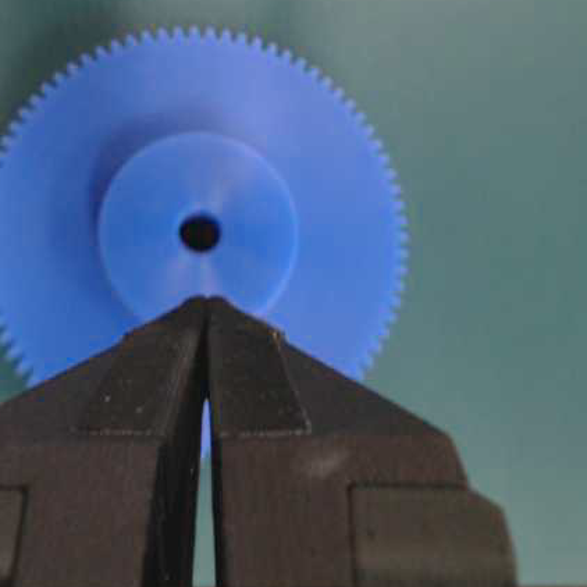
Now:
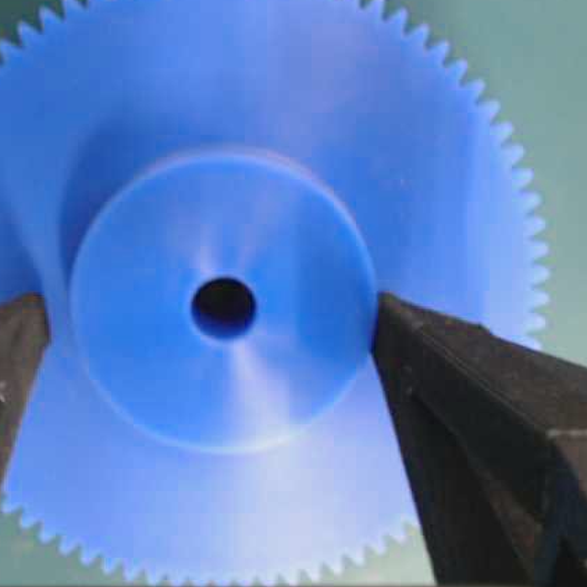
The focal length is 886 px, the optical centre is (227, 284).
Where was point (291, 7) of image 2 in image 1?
[246, 61]
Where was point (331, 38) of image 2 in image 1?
[271, 79]
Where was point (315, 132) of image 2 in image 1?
[261, 135]
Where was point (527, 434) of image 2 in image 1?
on the gripper
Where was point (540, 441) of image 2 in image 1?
on the gripper
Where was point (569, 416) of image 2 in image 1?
on the gripper
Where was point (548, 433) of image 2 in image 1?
on the gripper
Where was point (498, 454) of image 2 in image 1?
on the gripper
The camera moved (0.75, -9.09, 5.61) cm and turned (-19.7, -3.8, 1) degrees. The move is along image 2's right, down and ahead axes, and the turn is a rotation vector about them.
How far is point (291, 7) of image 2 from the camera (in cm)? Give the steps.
Match in image 1: (246, 61)
Lens distortion: small
With the camera's turn undone = (246, 61) rotated by (19.7, 3.8, -1) degrees = (306, -313)
Parallax in y = -313 - 7 = -320 px
Pixels from centre = -313 - 284 = -597 px
Depth = (focal length * move down - pixels from centre * move ahead) / parallax = (886 * (-9.09) - (-597) * 5.61) / (-320) = (-8053.74 - (-3349.17)) / (-320) = -4704.57 / (-320) = 14.7 cm
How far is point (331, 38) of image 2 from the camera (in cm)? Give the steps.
Match in image 1: (271, 79)
Lens distortion: small
With the camera's turn undone = (271, 79) rotated by (19.7, 3.8, -1) degrees = (335, -290)
Parallax in y = -290 - 38 = -328 px
Pixels from centre = -290 - 284 = -574 px
Depth = (focal length * move down - pixels from centre * move ahead) / parallax = (886 * (-9.09) - (-574) * 5.61) / (-328) = (-8053.74 - (-3220.14)) / (-328) = -4833.6 / (-328) = 14.7 cm
